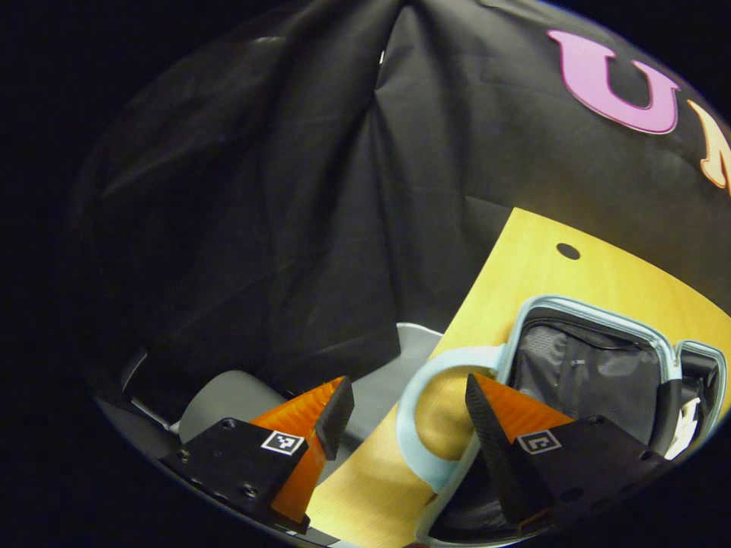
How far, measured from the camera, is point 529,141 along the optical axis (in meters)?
0.382

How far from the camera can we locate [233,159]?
1.168 feet

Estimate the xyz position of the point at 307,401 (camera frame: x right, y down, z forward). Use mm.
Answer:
(-33, 72, 106)

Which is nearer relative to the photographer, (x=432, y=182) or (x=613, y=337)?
(x=613, y=337)

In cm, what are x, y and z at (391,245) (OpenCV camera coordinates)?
(8.0, -10.4, 77.1)

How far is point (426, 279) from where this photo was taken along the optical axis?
799mm

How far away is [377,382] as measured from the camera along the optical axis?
792 millimetres

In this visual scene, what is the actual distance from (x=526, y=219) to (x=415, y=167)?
325mm

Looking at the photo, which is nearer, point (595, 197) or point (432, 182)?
point (595, 197)

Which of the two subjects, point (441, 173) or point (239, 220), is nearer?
point (239, 220)

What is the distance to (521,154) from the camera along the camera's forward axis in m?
0.416

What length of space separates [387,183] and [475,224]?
0.916ft

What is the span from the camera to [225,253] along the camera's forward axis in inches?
16.47

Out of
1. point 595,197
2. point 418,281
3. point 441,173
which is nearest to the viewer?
point 595,197

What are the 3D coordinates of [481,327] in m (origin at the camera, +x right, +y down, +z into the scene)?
(0.135, 0.073, 0.257)

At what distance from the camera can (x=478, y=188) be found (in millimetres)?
553

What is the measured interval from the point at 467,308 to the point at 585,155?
1.606 ft

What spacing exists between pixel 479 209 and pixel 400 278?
1.279 feet

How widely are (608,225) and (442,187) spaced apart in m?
0.458

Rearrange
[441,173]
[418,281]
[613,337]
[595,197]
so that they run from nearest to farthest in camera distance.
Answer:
1. [613,337]
2. [595,197]
3. [441,173]
4. [418,281]

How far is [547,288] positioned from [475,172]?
1.324ft

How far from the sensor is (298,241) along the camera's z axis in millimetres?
524

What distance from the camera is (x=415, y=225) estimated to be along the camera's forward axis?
0.695 metres
